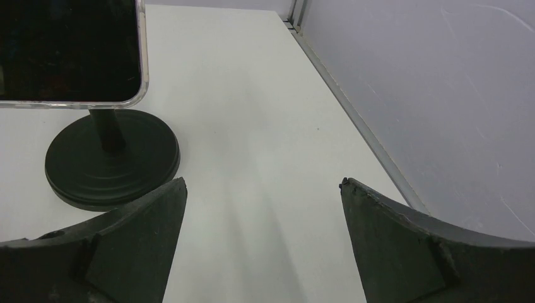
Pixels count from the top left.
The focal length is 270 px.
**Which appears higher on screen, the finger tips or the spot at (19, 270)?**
The finger tips

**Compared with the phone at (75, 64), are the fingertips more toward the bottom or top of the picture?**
Bottom

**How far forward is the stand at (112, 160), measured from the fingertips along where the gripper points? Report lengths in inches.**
About 2.6 in

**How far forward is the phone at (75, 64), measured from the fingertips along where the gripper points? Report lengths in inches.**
About 0.9 in

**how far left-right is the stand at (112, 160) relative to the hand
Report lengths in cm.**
Left by 13.6 cm

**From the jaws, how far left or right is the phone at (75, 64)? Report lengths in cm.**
Left by 8.3 cm

